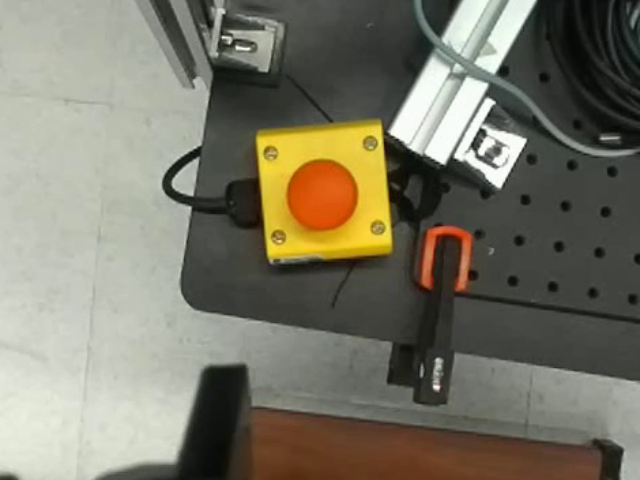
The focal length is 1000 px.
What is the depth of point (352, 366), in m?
1.394
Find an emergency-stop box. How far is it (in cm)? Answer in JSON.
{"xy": [324, 191], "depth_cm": 53.9}
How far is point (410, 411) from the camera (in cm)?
139.6
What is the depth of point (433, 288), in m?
0.622
